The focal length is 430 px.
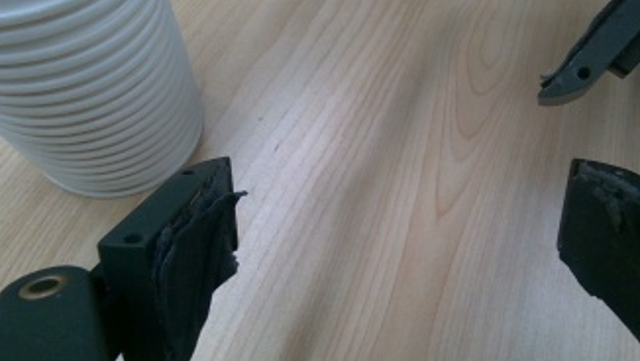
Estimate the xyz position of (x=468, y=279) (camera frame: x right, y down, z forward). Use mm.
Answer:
(63, 42, 176)

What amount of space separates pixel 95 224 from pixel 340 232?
0.099 meters

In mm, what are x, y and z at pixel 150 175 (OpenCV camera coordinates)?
(-69, -2, 181)

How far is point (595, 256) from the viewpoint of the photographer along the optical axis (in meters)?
0.084

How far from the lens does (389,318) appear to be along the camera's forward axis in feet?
0.549

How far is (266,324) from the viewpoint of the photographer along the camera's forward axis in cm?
16.5

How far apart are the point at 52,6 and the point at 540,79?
0.224m

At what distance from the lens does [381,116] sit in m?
0.211

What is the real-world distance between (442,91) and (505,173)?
54 mm

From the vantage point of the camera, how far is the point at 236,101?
0.688 feet

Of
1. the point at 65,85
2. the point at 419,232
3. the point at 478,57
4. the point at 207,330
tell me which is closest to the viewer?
the point at 65,85

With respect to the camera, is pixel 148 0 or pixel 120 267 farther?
pixel 148 0

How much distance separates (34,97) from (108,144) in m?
0.031

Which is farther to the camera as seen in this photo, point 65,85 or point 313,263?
point 313,263

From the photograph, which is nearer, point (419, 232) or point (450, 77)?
point (419, 232)

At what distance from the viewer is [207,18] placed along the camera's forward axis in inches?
9.18

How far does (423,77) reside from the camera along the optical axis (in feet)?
0.733

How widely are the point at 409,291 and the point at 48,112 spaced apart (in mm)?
140

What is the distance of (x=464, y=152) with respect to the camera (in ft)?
0.669

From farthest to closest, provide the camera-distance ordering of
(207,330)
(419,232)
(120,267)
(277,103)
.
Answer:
1. (277,103)
2. (419,232)
3. (207,330)
4. (120,267)

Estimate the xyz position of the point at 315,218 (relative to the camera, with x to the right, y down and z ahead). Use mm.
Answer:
(-2, 16, 185)

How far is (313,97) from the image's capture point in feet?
0.701

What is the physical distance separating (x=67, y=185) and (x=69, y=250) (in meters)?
0.026
